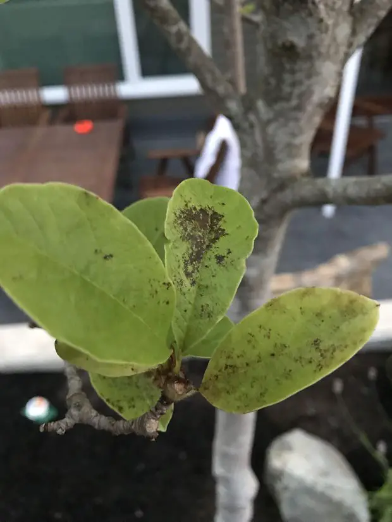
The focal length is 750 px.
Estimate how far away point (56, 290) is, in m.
0.28
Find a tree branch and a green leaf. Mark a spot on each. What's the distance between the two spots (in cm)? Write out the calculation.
Tree branch: at (98, 419), depth ≈ 36.6 cm
Green leaf: at (287, 347), depth ≈ 32.3 cm
Offset in the image plane ≈ 9.6 cm
Depth offset = 36.6 − 32.3 = 4.3 cm
Total distance = √(offset in the image plane² + depth offset²) = √(9.6² + 4.3²) = 10.5 cm
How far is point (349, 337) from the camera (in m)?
0.31
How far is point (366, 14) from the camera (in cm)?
45.8
